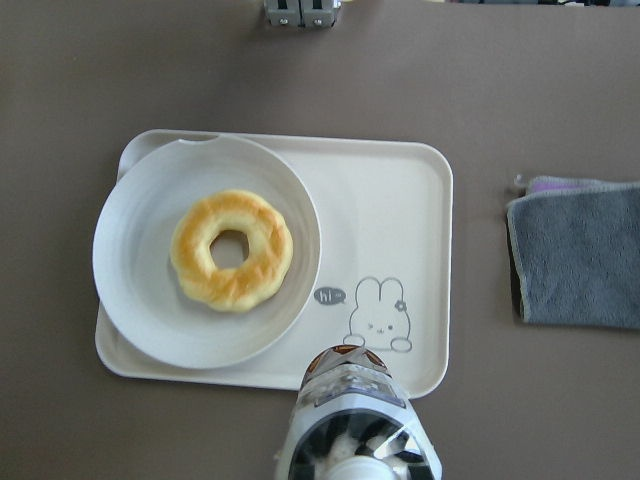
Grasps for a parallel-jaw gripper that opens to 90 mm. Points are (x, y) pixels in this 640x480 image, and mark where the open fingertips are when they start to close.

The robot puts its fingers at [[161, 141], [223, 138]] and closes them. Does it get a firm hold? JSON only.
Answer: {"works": false, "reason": "finger_hits_object"}

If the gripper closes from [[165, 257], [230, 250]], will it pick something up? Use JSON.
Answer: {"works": true}

